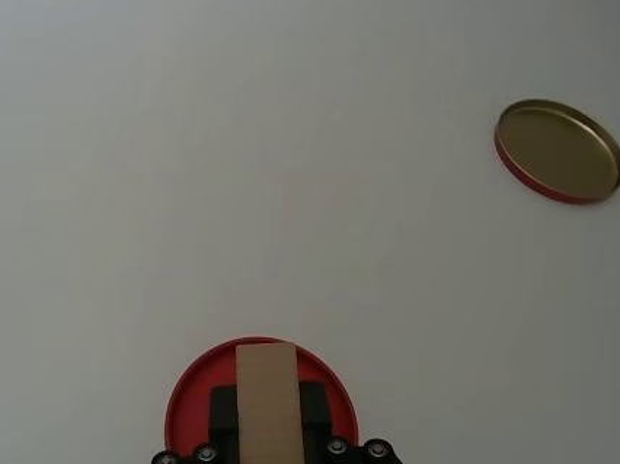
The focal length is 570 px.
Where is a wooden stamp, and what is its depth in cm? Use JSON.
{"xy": [269, 408], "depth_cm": 15.3}
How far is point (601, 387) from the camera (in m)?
0.236
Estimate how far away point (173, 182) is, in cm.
25.1
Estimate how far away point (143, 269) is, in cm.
23.0
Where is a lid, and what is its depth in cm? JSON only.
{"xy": [559, 150], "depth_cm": 29.5}
